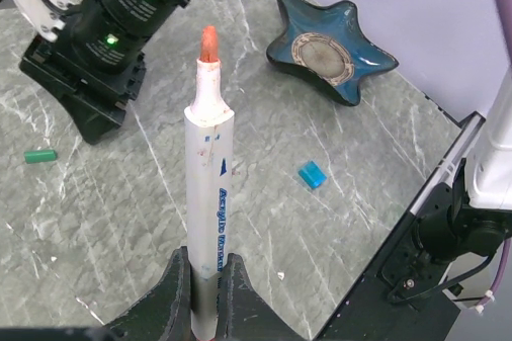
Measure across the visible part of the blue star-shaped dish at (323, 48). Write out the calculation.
True size ≈ 17.2 cm
Opposite edges: (282, 17), (381, 72)
Apparent size = √((381 − 282)² + (72 − 17)²) = 113 px
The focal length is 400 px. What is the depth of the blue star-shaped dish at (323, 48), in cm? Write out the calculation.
Distance = focal length × true size / apparent size = 400 × 17.2 / 113 = 60.9 cm
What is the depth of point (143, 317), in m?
0.09
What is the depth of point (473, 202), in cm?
39.6
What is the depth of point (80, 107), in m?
0.39
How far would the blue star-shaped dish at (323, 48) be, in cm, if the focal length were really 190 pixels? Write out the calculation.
Distance = focal length × true size / apparent size = 190 × 17.2 / 113 = 28.9 cm
